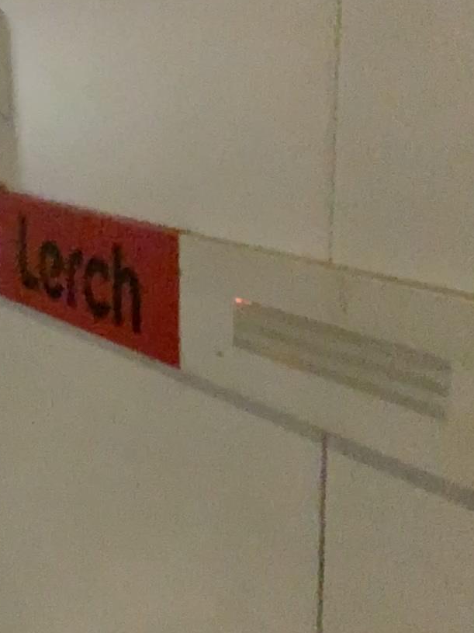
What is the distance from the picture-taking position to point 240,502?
1277mm

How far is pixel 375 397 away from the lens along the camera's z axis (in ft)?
3.45

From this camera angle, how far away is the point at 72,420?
5.24 ft

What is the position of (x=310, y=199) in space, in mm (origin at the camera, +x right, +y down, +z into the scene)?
(65, -105, 1133)

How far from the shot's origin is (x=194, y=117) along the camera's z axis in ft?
4.21

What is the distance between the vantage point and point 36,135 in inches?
63.6

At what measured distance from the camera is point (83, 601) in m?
1.63

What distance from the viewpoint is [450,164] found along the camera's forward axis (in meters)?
0.98

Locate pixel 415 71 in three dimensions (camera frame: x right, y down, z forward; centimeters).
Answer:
(14, -19, 100)

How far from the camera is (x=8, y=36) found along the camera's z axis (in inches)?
65.6

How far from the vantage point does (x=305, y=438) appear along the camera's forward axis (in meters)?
1.17
